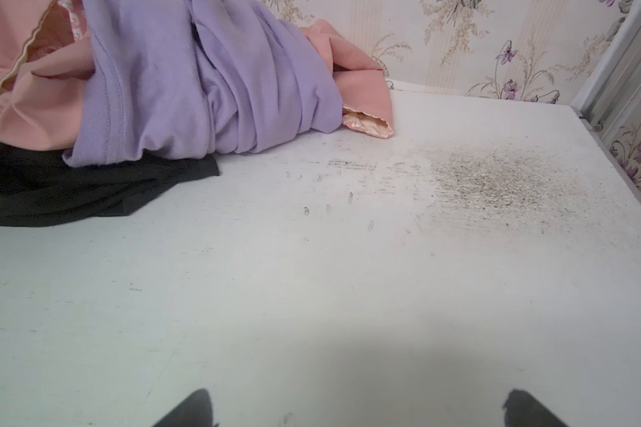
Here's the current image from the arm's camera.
**Would the test x < width / 2 evaluate to true for the black cloth near [7, 197]?**
yes

**If x were measured rightward from the left edge, which of the lavender cloth near [182, 95] and the image centre would have the higher x, the centre or the object?**
the centre

